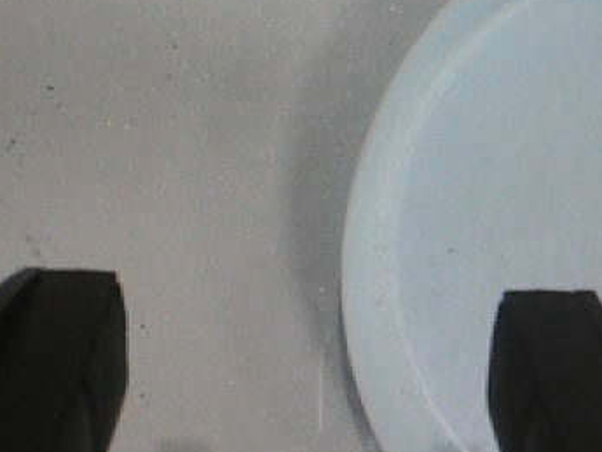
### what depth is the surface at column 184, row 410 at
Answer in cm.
Around 22.4 centimetres.

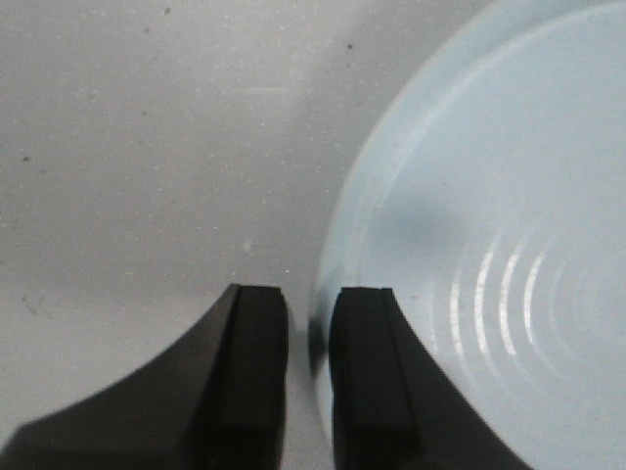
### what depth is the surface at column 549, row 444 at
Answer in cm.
Around 14.6 centimetres.

